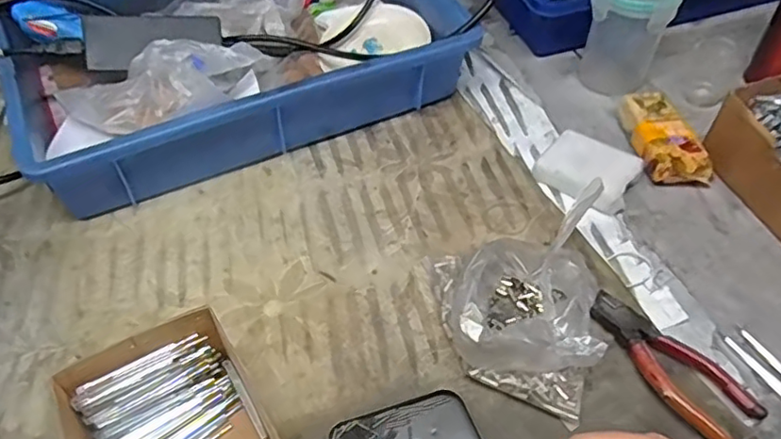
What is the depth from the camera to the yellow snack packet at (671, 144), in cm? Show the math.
Edges: (637, 92), (690, 185)
Physical span parallel to the image plane ≈ 10.1 cm
Span in the image = √((690 - 637)² + (185 - 92)²) = 107 px
Focal length ≈ 600 px
Distance = focal length × physical span / span in the image = 600 × 10.1 / 107 = 56.6 cm
